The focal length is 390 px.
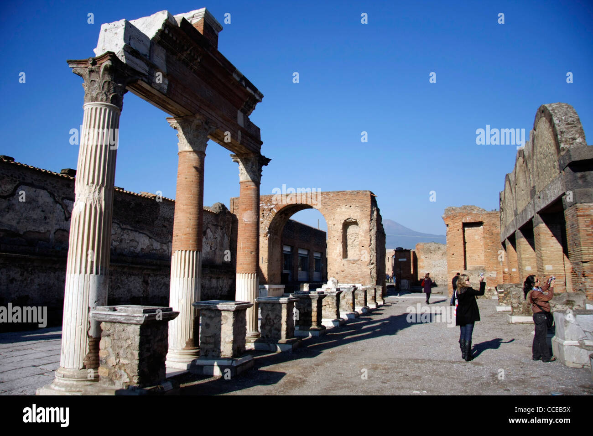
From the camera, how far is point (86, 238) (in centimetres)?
439

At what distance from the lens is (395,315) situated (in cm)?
1367

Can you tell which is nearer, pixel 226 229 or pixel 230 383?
pixel 230 383

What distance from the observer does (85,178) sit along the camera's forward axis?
4.50m

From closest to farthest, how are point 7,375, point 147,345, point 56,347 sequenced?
1. point 147,345
2. point 7,375
3. point 56,347

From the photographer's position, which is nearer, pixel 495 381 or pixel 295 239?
pixel 495 381

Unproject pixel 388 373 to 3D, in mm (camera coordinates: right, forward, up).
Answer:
(1308, 5578, -2199)

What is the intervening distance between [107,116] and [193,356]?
356 cm

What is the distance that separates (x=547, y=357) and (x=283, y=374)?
161 inches

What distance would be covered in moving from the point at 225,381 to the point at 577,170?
8.28 metres

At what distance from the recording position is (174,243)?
6383mm

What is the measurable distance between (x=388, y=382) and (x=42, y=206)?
954 centimetres

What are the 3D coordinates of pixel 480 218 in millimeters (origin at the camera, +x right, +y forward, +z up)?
(9845, 21078, -12)

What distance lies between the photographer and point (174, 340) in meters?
5.96

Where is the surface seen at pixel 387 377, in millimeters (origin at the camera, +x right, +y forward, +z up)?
(1229, 5320, -2159)

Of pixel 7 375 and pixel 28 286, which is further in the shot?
pixel 28 286

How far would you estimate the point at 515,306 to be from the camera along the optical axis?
1106 cm

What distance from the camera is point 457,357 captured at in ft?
21.7

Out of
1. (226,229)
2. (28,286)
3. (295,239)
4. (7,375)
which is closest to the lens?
(7,375)

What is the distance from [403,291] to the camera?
28.6m

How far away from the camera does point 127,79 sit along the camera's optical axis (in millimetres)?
5047

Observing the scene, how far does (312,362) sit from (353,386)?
4.93 feet
